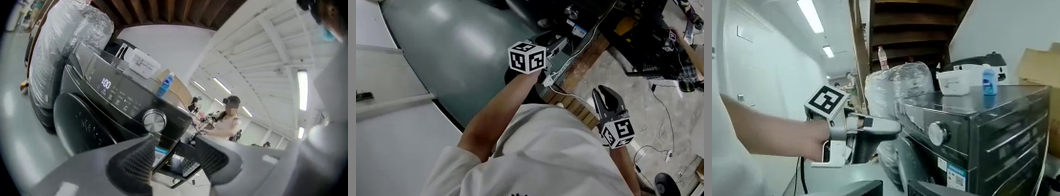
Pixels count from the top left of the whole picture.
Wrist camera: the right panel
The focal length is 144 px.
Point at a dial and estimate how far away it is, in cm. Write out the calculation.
Position in the image: (940, 131)
Opposite edges: (938, 121), (938, 145)
Size in pixels = 145 - 121 = 24 px
Physical size ≈ 6.6 cm
Distance from the camera = focal length × physical size / size in pixels = 144 × 6.6 / 24 = 39.6 cm
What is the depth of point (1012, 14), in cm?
108.1
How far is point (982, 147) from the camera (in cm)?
31.0
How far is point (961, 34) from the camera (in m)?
1.81
